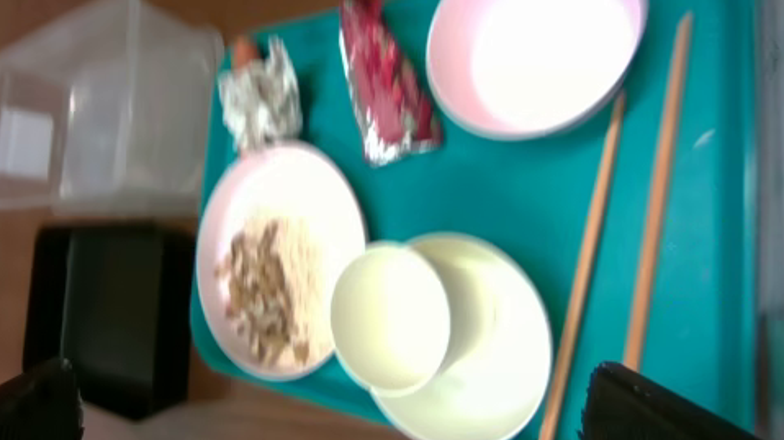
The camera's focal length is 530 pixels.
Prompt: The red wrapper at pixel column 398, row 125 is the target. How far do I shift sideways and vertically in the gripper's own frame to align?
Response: right 0.043 metres and down 0.034 metres

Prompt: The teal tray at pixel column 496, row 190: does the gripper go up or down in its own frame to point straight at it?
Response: down

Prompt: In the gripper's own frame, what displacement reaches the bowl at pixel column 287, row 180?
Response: left 0.038 metres, down 0.099 metres and forward 0.327 metres

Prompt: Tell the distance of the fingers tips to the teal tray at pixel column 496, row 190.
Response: about 0.271 metres

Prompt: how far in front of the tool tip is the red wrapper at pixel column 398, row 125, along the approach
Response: about 0.270 metres

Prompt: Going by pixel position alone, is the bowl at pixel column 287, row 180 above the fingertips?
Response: yes

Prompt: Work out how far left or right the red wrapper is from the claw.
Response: right 0.043 metres

